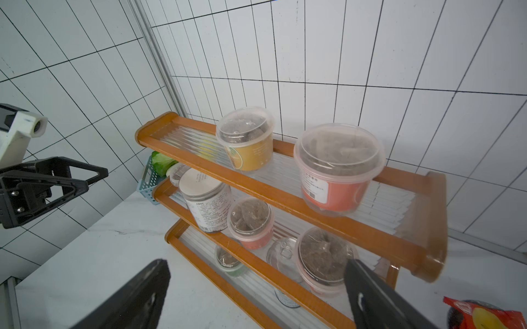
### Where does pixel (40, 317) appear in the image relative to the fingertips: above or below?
Pixel (40, 317) appears below the fingertips in the image.

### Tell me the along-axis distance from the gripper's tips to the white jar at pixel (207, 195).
Roughly 185 mm.

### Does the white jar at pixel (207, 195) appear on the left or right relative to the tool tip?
The answer is left.

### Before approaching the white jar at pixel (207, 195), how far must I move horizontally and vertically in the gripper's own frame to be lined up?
You'd move 83 mm left and 89 mm down.

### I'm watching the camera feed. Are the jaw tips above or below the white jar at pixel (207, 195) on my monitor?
In the picture, the jaw tips are below the white jar at pixel (207, 195).

